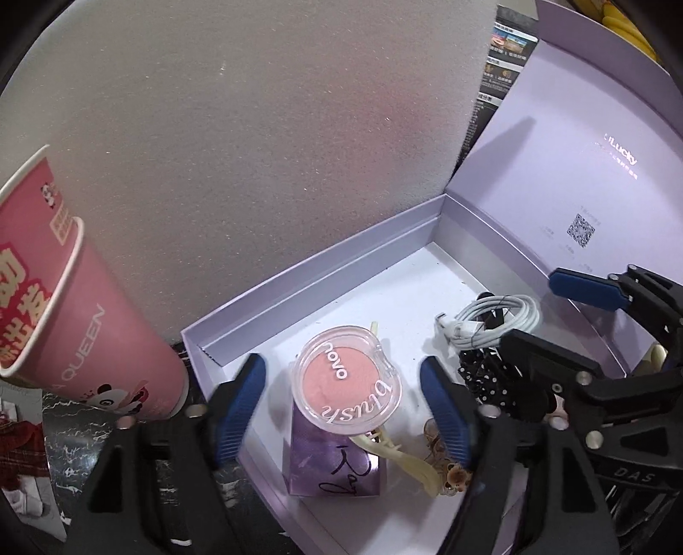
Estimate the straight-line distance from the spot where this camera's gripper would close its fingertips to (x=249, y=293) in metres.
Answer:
0.061

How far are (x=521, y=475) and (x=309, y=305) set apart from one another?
8.01 inches

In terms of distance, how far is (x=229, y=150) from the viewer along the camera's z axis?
10.1 cm

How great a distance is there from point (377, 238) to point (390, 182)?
1.59 inches

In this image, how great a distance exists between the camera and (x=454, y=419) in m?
0.071

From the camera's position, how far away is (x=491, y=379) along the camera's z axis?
0.140 meters

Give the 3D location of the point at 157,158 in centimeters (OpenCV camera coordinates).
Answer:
(-8.2, -5.9, 8.6)

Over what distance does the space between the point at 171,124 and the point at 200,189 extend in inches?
1.47

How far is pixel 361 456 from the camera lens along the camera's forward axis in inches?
4.86

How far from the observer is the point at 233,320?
14.6 centimetres

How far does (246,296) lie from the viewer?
140mm

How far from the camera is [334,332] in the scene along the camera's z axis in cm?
13.2

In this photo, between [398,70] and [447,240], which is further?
[447,240]

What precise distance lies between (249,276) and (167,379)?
88 millimetres

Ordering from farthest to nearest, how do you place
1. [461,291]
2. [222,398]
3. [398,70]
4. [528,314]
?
[461,291], [528,314], [398,70], [222,398]

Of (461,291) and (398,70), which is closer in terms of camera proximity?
(398,70)

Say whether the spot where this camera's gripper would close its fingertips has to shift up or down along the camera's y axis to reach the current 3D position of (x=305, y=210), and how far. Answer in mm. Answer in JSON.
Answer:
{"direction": "up", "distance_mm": 81}

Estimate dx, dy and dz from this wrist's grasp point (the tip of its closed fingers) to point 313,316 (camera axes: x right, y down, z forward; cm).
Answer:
(-1.9, -1.4, 6.1)

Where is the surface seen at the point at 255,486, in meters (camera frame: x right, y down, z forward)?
(-0.037, 0.087, 0.087)

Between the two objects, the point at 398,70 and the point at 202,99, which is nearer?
the point at 202,99

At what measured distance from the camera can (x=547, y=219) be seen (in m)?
0.144

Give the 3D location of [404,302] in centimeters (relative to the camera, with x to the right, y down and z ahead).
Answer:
(4.9, 1.0, 20.1)

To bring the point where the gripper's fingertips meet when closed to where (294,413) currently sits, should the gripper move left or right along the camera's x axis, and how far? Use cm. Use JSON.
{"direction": "left", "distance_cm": 2.6}

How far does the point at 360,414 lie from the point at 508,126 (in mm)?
234

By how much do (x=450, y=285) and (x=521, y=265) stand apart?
64mm

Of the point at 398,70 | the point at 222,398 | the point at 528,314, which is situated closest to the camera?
the point at 222,398

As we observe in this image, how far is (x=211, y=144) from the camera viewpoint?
0.309ft
